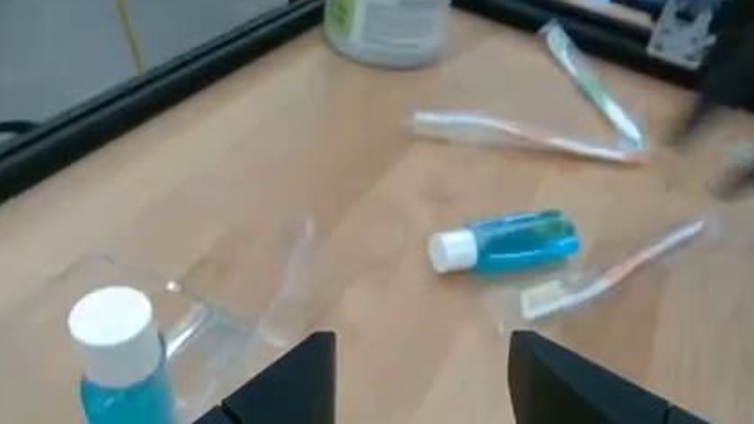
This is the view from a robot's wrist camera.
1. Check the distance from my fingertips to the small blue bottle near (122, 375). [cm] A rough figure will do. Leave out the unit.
10
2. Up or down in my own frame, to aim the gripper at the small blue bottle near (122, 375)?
down
